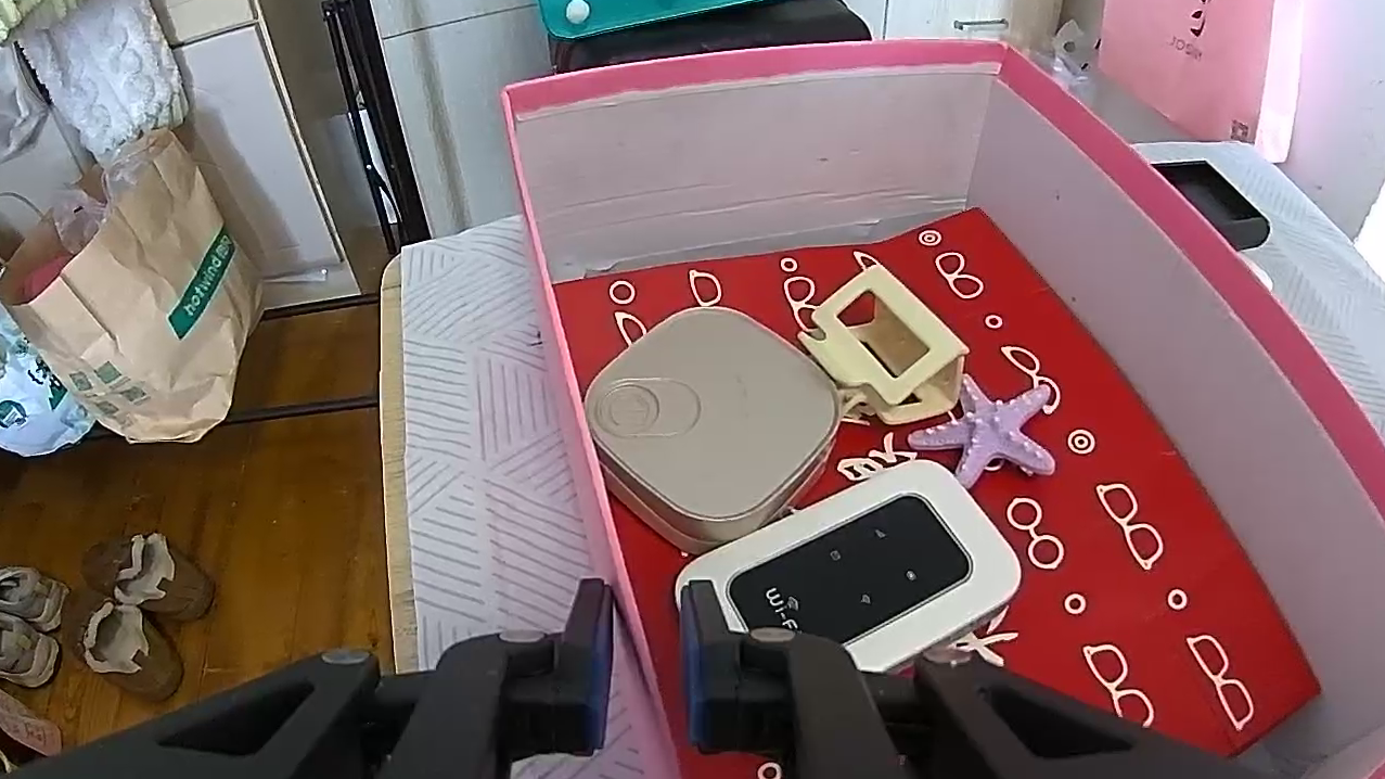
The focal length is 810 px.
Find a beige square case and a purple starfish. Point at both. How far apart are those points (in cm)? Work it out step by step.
Beige square case: pixel (715, 425), depth ≈ 25.3 cm
Purple starfish: pixel (991, 442), depth ≈ 25.2 cm
Offset in the image plane ≈ 9.4 cm
Depth offset = 25.3 - 25.2 = 0.1 cm
Total distance = sqrt(offset in the image plane^2 + depth offset^2) = sqrt(9.4^2 + 0.1^2) = 9.4 cm
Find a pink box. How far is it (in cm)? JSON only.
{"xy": [1302, 355], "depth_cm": 17.3}
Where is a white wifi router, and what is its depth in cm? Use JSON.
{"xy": [856, 583], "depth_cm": 22.6}
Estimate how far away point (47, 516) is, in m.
1.10
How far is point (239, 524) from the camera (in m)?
1.08
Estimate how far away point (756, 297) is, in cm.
31.3
